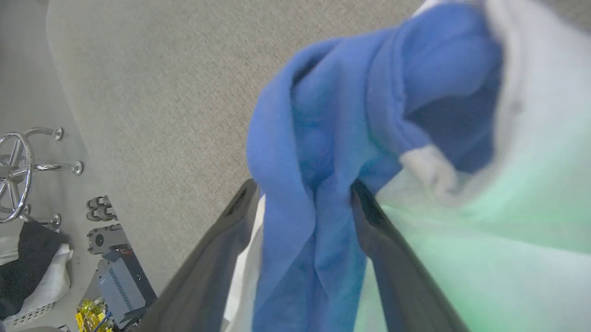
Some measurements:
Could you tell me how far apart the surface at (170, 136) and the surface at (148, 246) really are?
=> Measured point to point, the surface at (170, 136) and the surface at (148, 246) are 9 cm apart.
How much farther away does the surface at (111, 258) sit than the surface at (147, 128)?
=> Relative to the camera, the surface at (111, 258) is deeper than the surface at (147, 128) by 27 cm.
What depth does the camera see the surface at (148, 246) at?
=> From the viewpoint of this photo, the surface at (148, 246) is 18 cm away.
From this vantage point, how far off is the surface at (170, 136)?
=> Seen from the camera, the surface at (170, 136) lies at a depth of 18 cm.
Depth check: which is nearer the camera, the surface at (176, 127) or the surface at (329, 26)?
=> Depth-wise, of the surface at (176, 127) and the surface at (329, 26), the nearer is the surface at (329, 26).
